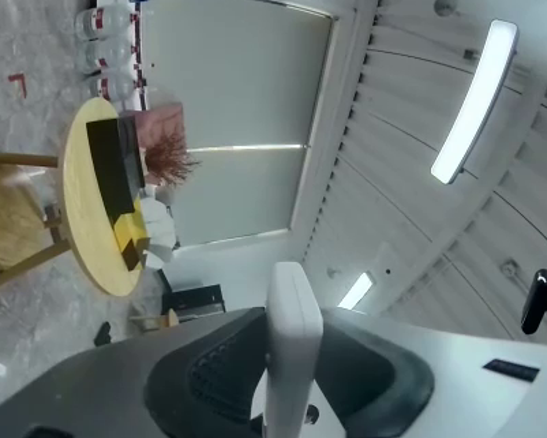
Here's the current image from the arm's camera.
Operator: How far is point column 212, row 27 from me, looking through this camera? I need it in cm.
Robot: approximately 159.1 centimeters
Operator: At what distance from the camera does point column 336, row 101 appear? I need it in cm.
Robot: approximately 236.7 centimeters
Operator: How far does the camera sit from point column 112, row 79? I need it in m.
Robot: approximately 1.324 meters
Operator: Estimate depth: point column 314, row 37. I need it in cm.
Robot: approximately 194.1 centimeters
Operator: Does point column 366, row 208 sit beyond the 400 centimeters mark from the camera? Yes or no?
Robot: no
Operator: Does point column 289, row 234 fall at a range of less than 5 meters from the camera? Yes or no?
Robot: yes
